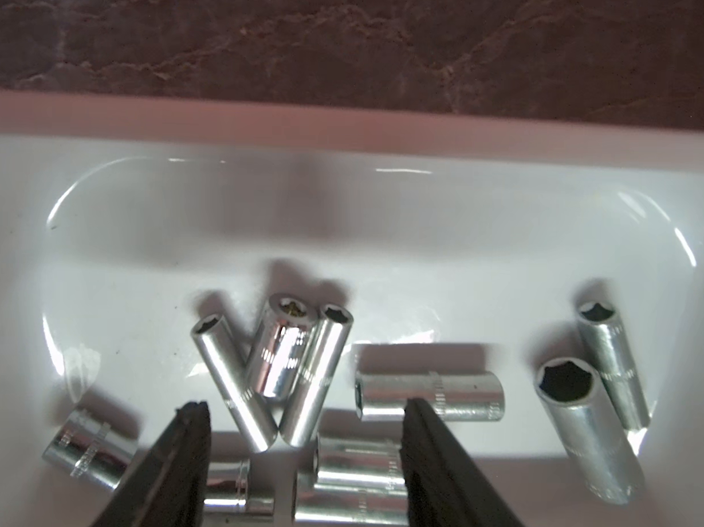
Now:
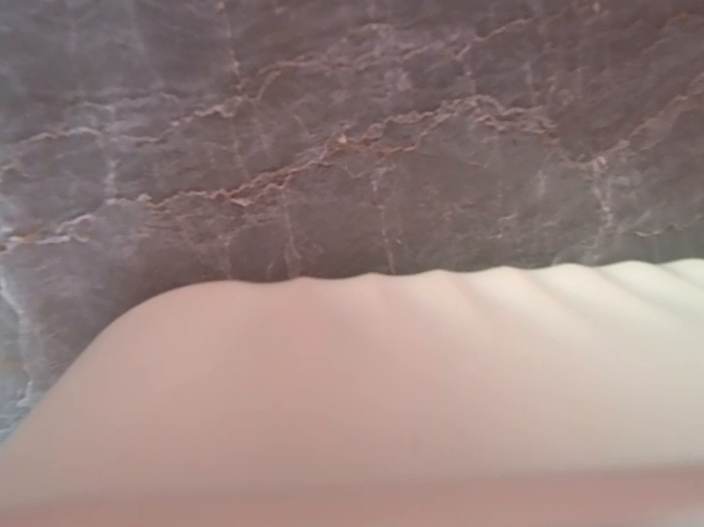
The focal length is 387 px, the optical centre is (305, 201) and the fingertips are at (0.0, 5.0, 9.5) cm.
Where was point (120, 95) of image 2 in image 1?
out of view
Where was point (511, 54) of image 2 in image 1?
out of view
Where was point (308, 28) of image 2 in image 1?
out of view
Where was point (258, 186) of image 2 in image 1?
[176, 64]
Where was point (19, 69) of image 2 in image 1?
out of view
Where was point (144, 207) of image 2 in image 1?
[86, 72]
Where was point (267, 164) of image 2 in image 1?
[183, 46]
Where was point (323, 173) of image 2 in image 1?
[228, 58]
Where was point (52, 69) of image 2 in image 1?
out of view
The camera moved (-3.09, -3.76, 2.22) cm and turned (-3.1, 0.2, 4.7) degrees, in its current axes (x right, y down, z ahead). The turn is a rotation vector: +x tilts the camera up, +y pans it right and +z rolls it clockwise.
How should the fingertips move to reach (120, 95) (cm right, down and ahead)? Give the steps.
In image 1: out of view, so can't triangulate
Depth by eye ≈ 8.3 cm
Right of the camera ≈ -4.0 cm
Down from the camera ≈ -2.1 cm
Offset = (right, down, depth) − fingertips = (-4.0, -2.1, 8.3) − (0.0, 5.0, 9.5) = (-4.0, -7.1, -1.2) cm
Between the fingers? no
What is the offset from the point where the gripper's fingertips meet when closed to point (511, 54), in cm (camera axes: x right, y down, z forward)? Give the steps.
In image 1: out of view, so can't triangulate
Depth by eye ≈ 8.4 cm
Right of the camera ≈ 4.5 cm
Down from the camera ≈ -3.0 cm
Offset = (right, down, depth) − fingertips = (4.5, -3.0, 8.4) − (0.0, 5.0, 9.5) = (4.5, -8.0, -1.1) cm
Between the fingers? no
